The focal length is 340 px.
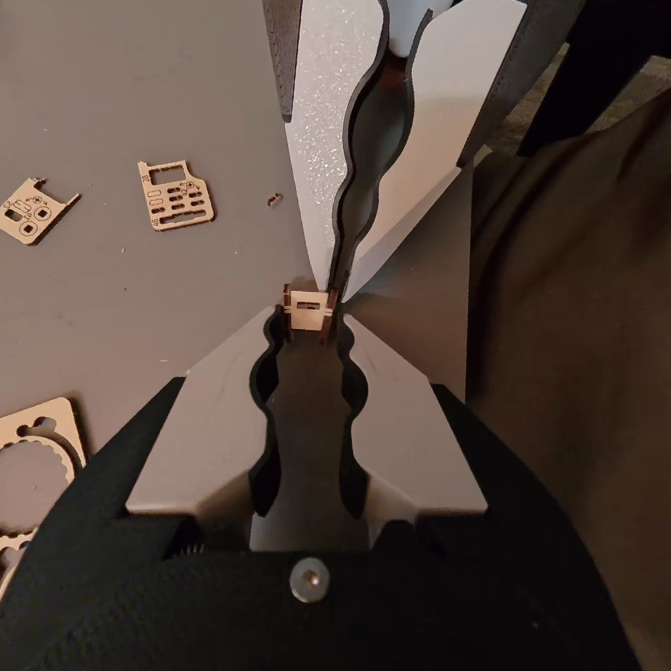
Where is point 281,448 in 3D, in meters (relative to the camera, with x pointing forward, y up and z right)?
(0.139, -0.048, -0.023)

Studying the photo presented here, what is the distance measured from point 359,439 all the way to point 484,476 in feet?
0.09

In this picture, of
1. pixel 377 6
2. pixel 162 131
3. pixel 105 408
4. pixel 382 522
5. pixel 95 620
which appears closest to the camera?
pixel 95 620

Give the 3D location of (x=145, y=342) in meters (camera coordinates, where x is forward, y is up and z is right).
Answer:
(0.141, -0.004, -0.082)

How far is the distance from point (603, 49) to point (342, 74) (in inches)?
9.89

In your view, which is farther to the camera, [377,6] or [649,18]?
[649,18]

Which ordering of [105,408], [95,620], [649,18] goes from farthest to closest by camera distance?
[649,18] → [105,408] → [95,620]

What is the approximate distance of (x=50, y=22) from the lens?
0.18 meters

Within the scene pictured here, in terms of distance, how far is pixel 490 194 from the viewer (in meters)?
0.24

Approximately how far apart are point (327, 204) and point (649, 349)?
0.440 feet

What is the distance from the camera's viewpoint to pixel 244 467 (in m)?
0.07

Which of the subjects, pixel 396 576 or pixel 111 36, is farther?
pixel 111 36

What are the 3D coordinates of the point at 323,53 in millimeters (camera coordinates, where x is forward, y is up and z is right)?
(108, 86, -4)

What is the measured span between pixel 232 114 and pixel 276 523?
19.8cm

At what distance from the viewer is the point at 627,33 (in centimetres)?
23.4

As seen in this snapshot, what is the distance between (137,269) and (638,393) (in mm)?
211

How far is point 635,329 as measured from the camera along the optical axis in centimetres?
14.2

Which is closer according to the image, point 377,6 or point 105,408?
point 377,6

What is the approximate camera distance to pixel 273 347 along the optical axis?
0.352ft

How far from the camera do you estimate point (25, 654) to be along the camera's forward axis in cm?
4.2

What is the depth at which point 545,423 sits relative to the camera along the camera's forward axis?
15.2cm

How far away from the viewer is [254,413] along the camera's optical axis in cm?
8.2

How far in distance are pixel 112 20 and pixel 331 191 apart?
177mm
